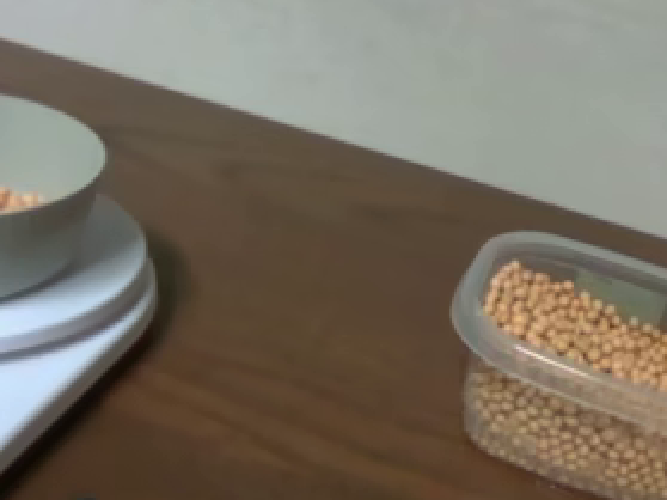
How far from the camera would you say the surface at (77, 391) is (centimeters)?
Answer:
32.7
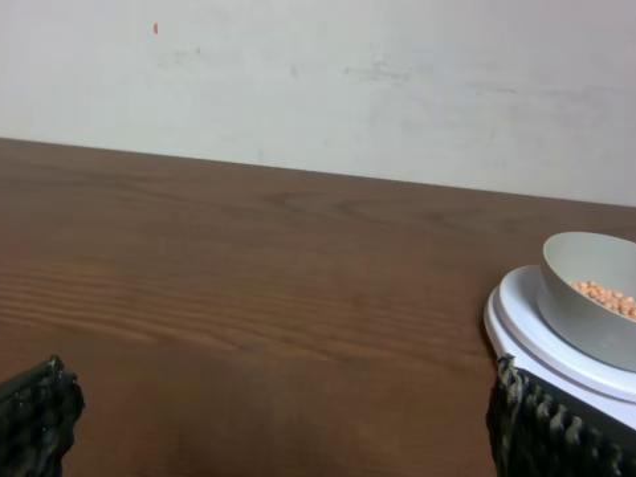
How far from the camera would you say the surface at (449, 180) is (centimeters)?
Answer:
62.2
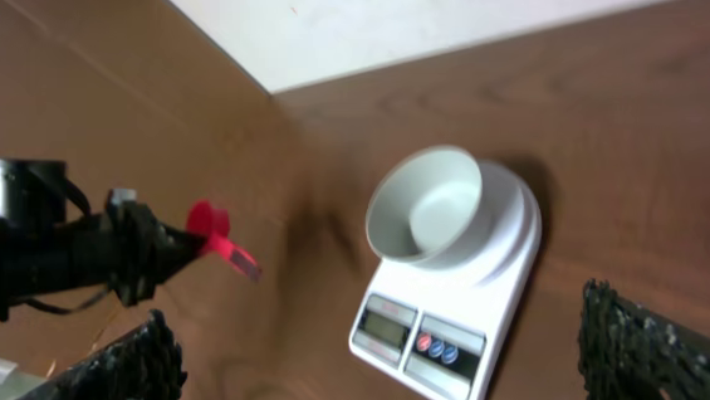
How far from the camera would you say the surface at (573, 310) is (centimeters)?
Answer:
31.0
